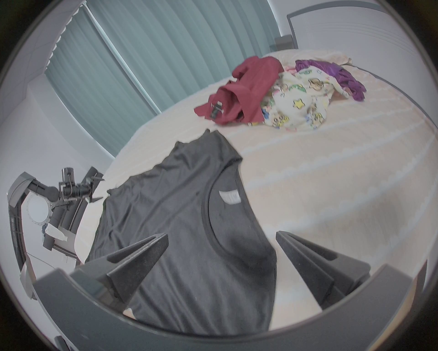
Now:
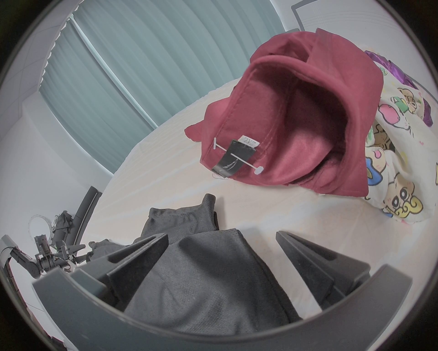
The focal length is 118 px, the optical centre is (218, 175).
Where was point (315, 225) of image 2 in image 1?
[245, 131]
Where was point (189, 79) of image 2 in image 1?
[192, 72]
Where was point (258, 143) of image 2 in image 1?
[222, 103]
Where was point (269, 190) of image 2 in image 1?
[231, 126]
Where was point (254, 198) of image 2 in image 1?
[225, 129]
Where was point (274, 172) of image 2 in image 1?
[228, 112]
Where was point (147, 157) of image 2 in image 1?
[161, 130]
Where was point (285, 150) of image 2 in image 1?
[230, 106]
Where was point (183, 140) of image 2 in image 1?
[190, 116]
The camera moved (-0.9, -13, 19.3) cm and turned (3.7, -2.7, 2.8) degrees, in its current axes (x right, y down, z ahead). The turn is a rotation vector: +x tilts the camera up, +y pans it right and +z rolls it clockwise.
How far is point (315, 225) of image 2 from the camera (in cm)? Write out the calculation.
Match in image 1: (245, 131)
Lens distortion: too large to triangulate
Estimated depth ~ 7.6 cm
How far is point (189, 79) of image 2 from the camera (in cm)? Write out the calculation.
Match in image 1: (192, 72)
Lens distortion: too large to triangulate
Estimated depth ~ 98.1 cm
